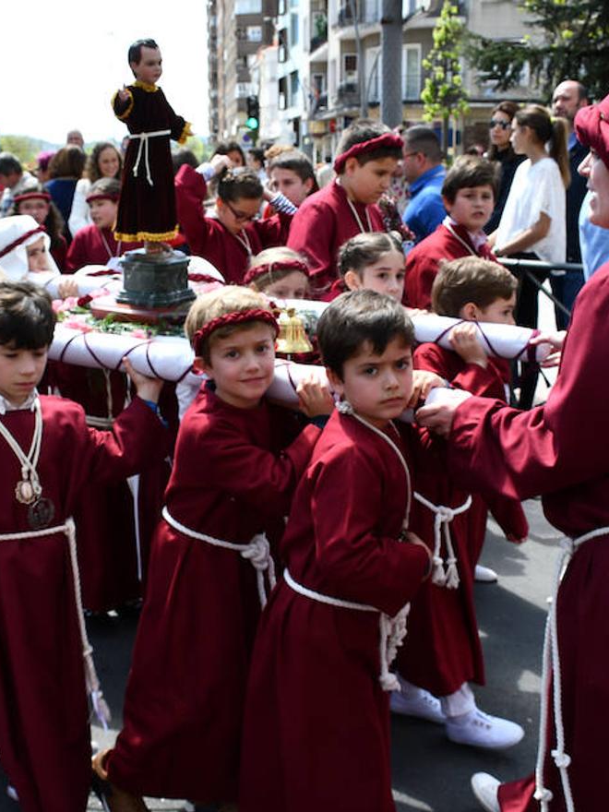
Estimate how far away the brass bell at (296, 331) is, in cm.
334.8
